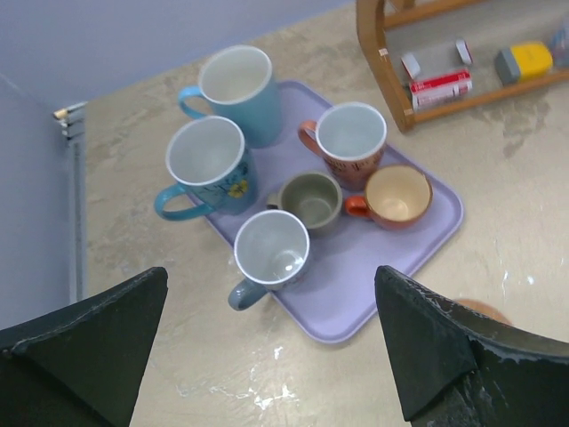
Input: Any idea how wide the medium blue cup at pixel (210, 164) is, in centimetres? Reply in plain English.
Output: A gripper closing on the medium blue cup at pixel (210, 164) needs an opening of about 8.4 centimetres.
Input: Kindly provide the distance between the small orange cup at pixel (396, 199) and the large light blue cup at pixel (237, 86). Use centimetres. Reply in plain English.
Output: The 3D distance between the small orange cup at pixel (396, 199) and the large light blue cup at pixel (237, 86) comes to 23.7 centimetres.
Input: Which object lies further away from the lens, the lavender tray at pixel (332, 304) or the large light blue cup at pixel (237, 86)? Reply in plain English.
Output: In this photo, of the lavender tray at pixel (332, 304) and the large light blue cup at pixel (237, 86), the more distant one is the large light blue cup.
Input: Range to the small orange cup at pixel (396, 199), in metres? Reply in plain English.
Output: The z-distance from the camera to the small orange cup at pixel (396, 199) is 0.376 metres.
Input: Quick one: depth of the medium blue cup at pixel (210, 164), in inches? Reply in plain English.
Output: In camera coordinates, the medium blue cup at pixel (210, 164) has a depth of 15.4 inches.
